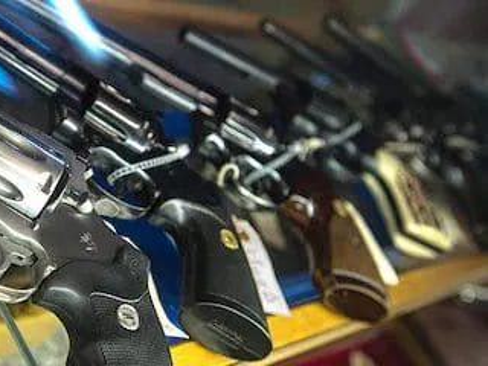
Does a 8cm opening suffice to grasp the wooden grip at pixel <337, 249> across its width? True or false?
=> true
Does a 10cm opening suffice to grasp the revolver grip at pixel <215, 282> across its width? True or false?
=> true
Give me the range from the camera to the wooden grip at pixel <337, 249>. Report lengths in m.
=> Close to 0.975m.
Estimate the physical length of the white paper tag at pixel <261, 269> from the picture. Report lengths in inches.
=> Looks like 2.6in.
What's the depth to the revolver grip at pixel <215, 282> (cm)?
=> Roughly 86.8cm from the viewpoint.
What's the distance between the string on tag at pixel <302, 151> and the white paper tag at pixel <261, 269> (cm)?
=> About 11.2cm apart.
